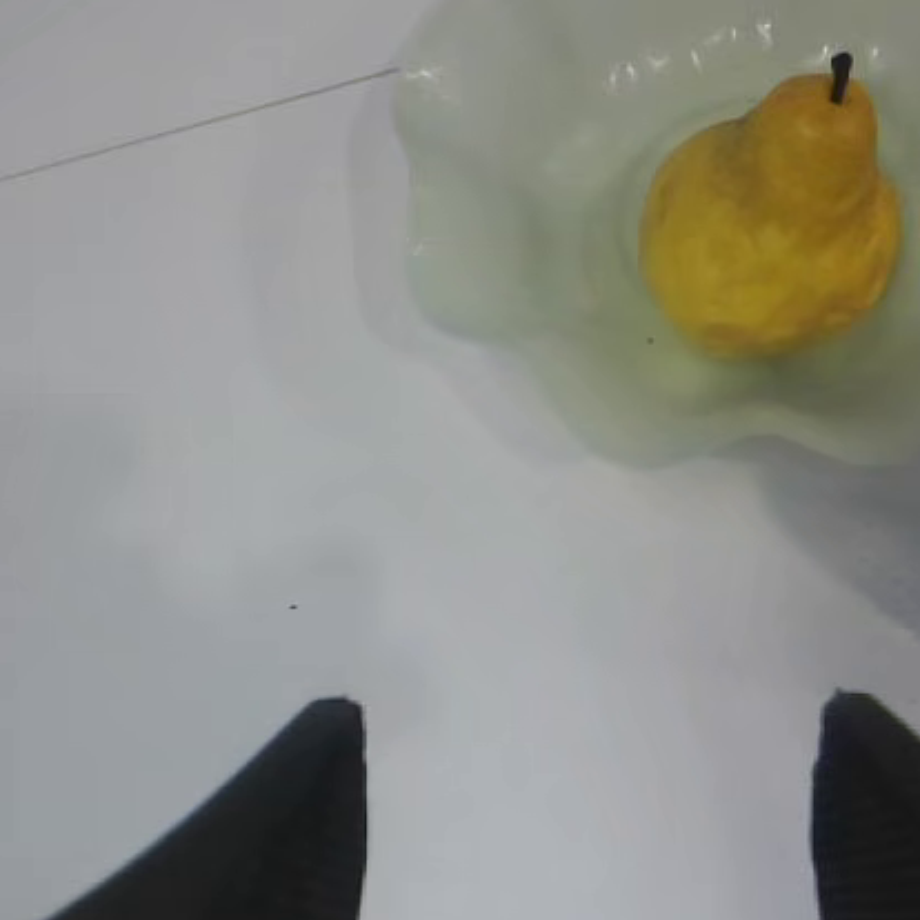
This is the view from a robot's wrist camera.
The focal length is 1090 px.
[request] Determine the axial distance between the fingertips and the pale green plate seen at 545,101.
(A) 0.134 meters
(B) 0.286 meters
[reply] B
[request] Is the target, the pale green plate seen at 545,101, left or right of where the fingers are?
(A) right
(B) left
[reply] B
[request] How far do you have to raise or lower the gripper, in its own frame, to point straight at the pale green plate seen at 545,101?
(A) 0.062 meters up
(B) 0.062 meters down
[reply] A
